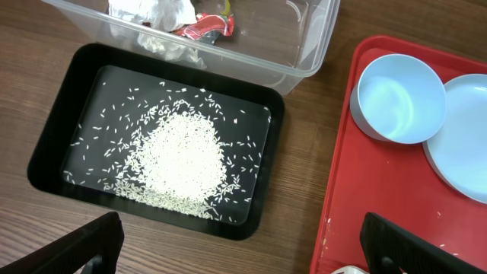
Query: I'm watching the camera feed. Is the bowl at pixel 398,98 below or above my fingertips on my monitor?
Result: Above.
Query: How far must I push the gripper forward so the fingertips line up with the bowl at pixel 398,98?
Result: 11.0 inches.
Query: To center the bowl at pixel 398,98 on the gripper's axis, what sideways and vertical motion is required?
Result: Right by 9.0 inches, down by 1.4 inches.
